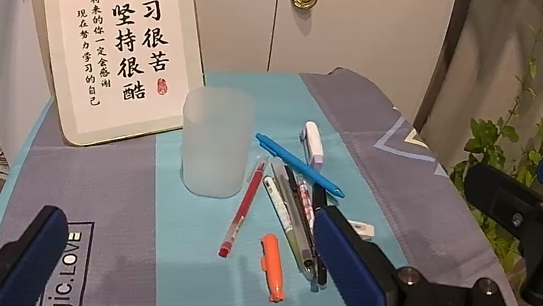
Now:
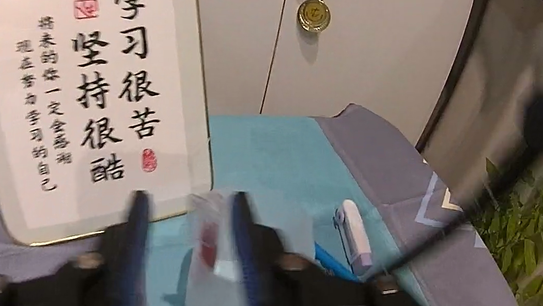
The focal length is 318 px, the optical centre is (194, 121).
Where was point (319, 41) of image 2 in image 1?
[311, 16]
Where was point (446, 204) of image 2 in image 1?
[410, 139]
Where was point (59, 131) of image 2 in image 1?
[103, 65]
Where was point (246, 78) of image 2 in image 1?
[251, 50]
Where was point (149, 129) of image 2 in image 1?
[162, 65]
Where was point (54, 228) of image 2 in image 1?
[96, 132]
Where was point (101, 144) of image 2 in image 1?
[130, 74]
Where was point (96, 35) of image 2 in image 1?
[127, 6]
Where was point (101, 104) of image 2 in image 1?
[130, 49]
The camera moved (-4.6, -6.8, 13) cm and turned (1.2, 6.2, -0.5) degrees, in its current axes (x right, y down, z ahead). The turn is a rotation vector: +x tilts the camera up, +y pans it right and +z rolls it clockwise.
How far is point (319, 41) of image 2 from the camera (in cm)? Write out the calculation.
In image 1: (311, 16)
Lens distortion: too large to triangulate
Depth: about 58.1 cm
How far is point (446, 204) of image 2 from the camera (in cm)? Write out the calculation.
In image 1: (410, 139)
Lens distortion: too large to triangulate
Depth: about 30.7 cm
